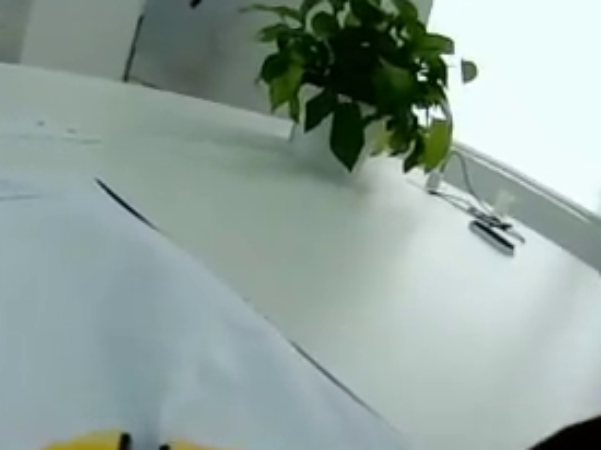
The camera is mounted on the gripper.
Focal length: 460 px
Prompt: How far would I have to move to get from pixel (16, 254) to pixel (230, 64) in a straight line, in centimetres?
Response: 302.0

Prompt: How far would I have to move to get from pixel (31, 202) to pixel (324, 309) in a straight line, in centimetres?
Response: 18.0

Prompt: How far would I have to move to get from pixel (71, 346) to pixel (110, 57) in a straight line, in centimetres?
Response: 294.7

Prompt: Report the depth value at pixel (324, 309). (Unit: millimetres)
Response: 274

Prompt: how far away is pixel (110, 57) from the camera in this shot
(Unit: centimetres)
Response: 262.8

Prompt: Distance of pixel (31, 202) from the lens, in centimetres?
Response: 21.8

